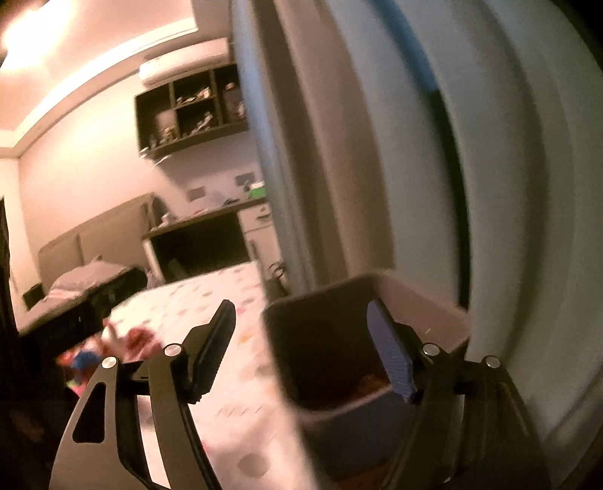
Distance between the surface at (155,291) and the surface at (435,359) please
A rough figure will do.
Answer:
77 cm
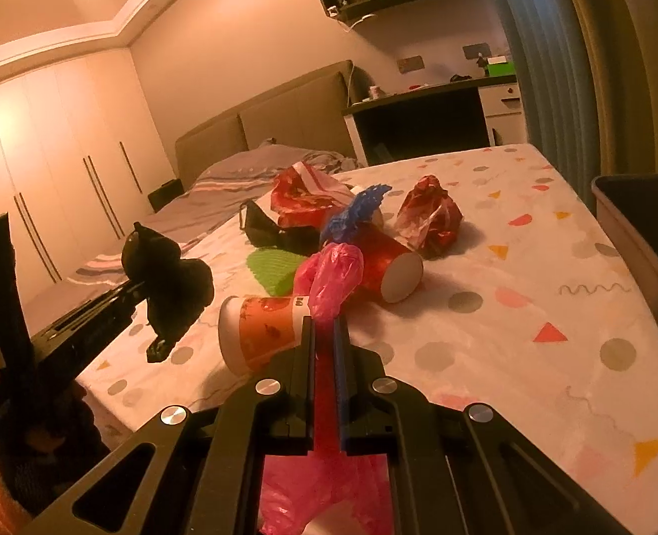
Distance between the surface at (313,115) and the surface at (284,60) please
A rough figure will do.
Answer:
57 cm
